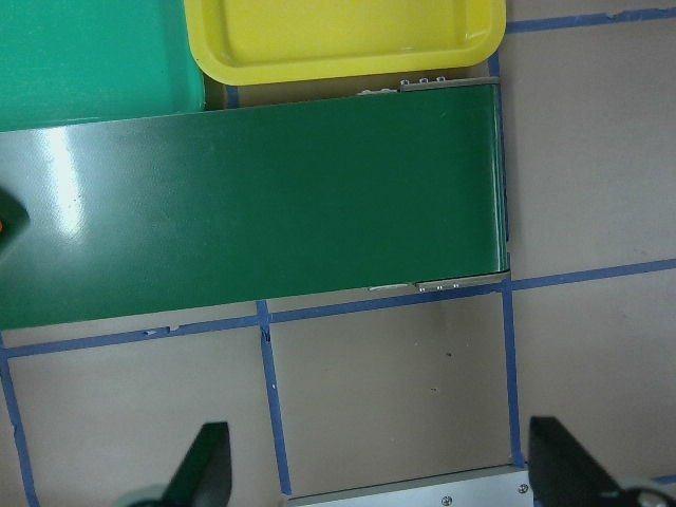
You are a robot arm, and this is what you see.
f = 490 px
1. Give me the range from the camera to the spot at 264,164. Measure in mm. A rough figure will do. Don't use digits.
three hundred seventy-seven millimetres
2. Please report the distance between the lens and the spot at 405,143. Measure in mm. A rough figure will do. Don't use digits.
three hundred eighty-two millimetres
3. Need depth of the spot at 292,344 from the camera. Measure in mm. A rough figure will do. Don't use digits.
four hundred sixty-nine millimetres
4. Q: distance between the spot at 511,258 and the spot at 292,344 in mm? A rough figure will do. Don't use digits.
two hundred twenty-seven millimetres
